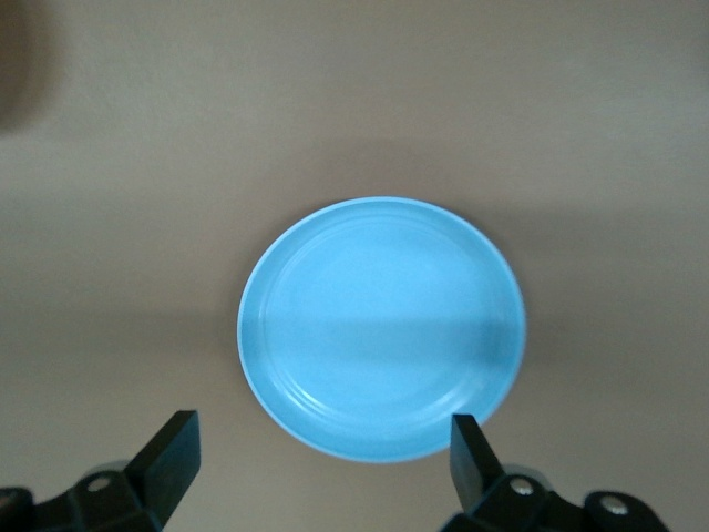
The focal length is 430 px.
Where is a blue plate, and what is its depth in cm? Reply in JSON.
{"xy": [380, 327], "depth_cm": 31.7}
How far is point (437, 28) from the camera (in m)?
0.269
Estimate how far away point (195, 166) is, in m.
0.291
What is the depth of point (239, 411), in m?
0.340
